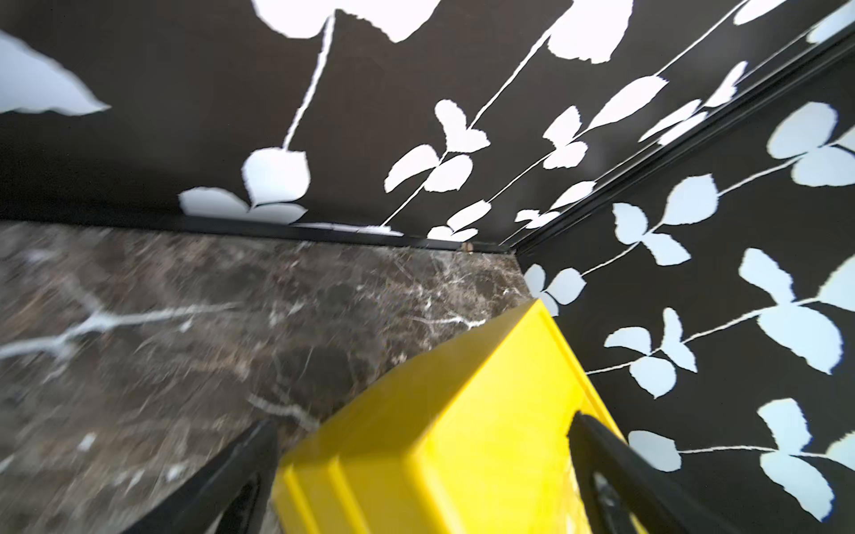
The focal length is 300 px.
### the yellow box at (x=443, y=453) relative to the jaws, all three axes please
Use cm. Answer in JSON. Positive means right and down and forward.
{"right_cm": 1.1, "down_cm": 4.8, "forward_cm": 2.3}

